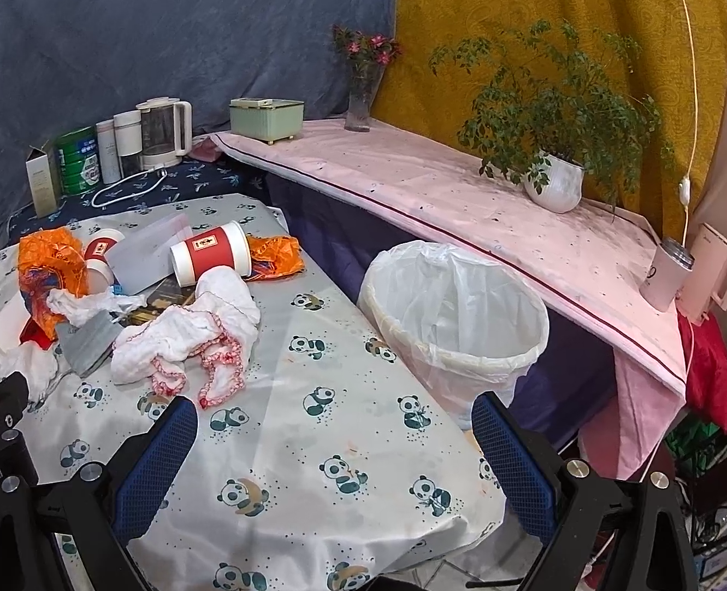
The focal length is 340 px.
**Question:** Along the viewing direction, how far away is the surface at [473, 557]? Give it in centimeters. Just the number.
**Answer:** 73.2

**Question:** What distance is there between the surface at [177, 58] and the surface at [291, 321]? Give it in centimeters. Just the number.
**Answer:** 98.1

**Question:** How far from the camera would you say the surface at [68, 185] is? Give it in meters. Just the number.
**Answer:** 0.642

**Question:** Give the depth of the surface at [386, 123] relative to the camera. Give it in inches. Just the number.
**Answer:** 50.1

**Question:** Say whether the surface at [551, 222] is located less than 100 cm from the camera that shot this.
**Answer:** Yes.

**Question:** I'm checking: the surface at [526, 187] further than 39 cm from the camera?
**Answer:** Yes.

